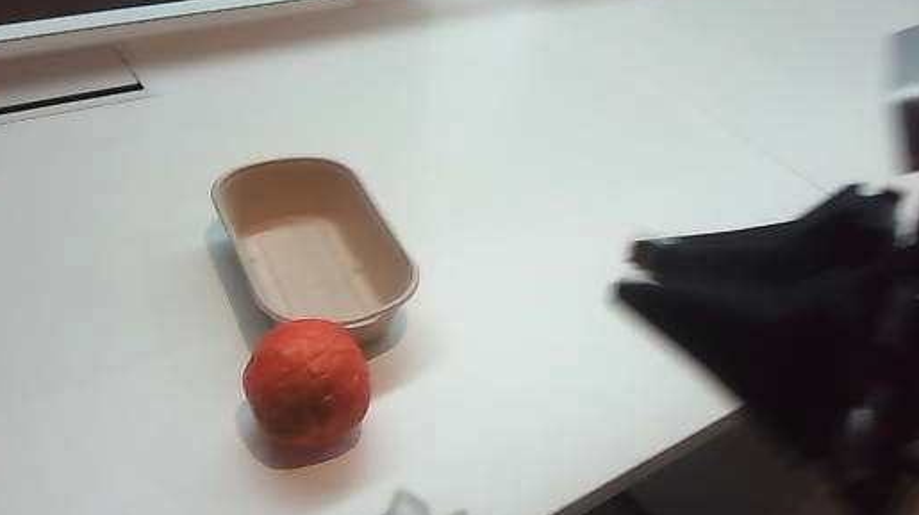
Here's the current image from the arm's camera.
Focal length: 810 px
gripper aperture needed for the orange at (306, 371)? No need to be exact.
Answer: 7 centimetres
